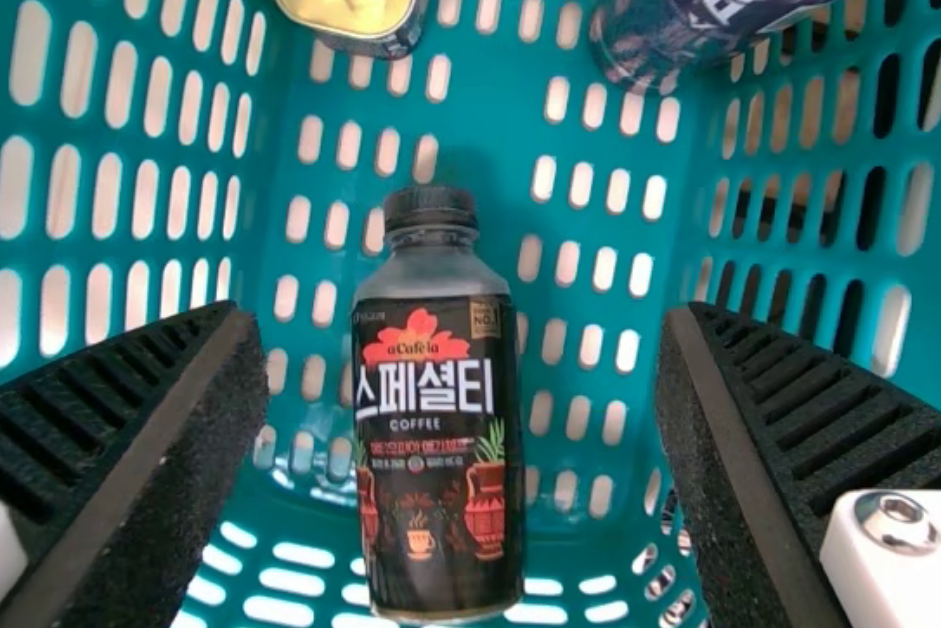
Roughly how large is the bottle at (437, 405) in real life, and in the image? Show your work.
Real size ~ 15.9 cm
Edges: (430, 187), (444, 619)
Apparent size = sqrt((444 - 430)**2 + (619 - 187)**2) = 432 px
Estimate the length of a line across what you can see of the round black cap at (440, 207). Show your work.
Real size ~ 3.6 cm
Edges: (385, 210), (473, 206)
Apparent size = sqrt((473 - 385)**2 + (210 - 206)**2) = 88 px
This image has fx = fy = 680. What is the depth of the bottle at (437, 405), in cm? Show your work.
Depth = focal length * real size / apparent size = 680 * 15.9 / 432 = 25.0 cm
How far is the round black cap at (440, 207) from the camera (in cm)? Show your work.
Depth = focal length * real size / apparent size = 680 * 3.6 / 88 = 27.8 cm
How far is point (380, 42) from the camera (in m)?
0.272
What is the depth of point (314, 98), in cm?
30.6
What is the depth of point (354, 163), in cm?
31.0
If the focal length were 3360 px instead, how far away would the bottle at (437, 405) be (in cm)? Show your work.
Depth = focal length * real size / apparent size = 3360 * 15.9 / 432 = 123.7 cm
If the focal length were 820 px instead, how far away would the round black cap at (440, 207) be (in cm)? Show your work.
Depth = focal length * real size / apparent size = 820 * 3.6 / 88 = 33.5 cm
